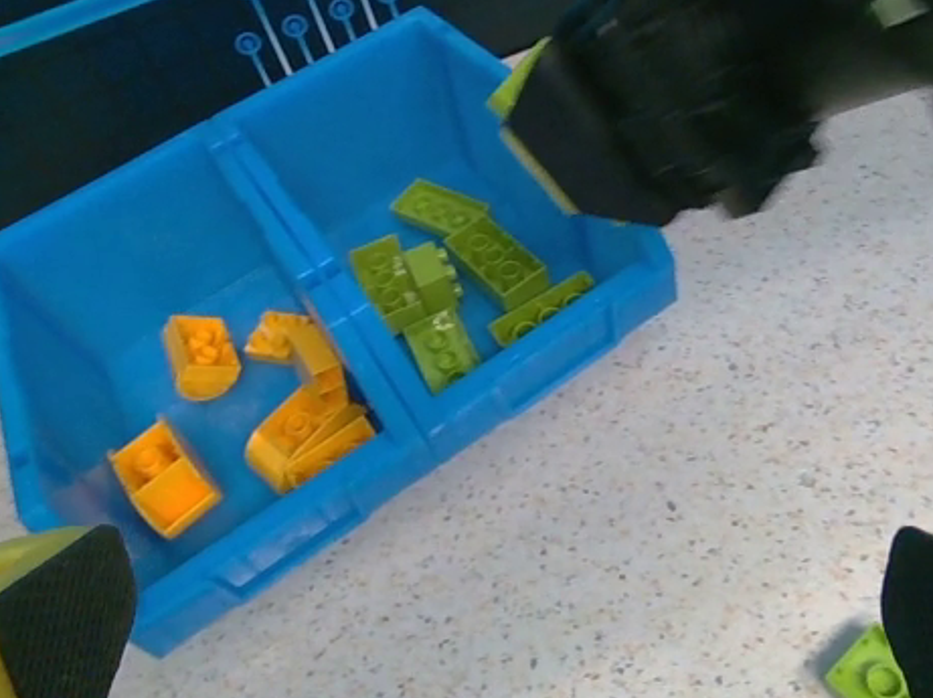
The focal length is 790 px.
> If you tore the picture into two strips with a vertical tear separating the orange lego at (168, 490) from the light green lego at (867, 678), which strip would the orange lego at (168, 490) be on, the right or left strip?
Left.
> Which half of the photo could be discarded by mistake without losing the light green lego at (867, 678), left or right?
Left.
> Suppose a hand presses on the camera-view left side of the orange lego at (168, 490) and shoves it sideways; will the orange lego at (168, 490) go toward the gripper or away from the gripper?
Toward the gripper.
